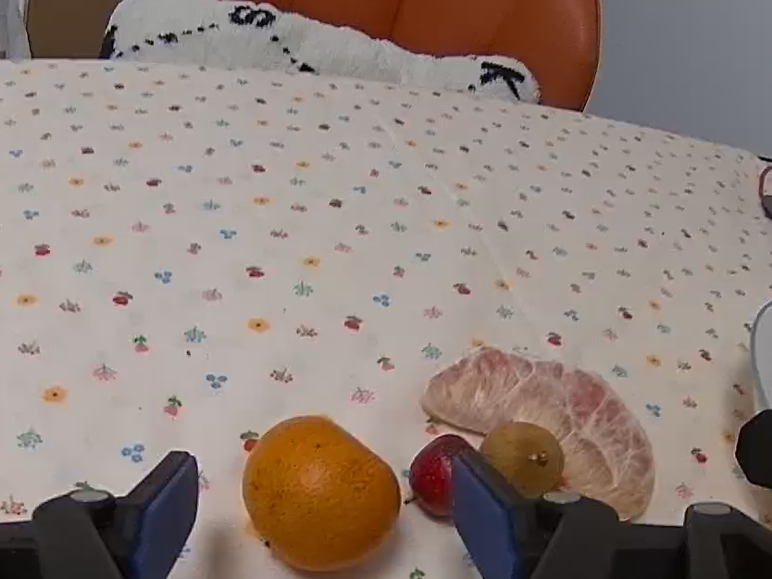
> If a laser pointer held at the orange at pixel <322, 496> put its dot on the brown-green fruit at pixel <522, 450>, in which direction across the image was it shining, right or left? Answer in JSON.
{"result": "right"}
> To push the brown-green fruit at pixel <522, 450> toward the orange at pixel <322, 496>, which side of the brown-green fruit at pixel <522, 450> does my hand go on, right or left, from the camera's view? Answer in JSON.
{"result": "right"}
